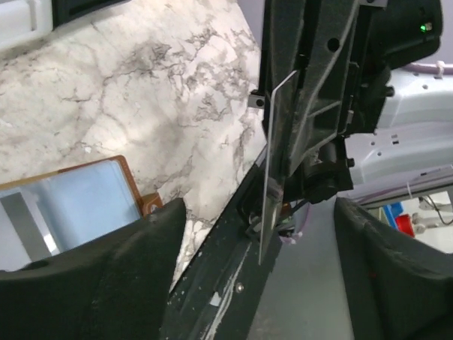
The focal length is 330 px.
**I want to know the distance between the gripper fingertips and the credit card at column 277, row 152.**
That's about 3.3 centimeters.

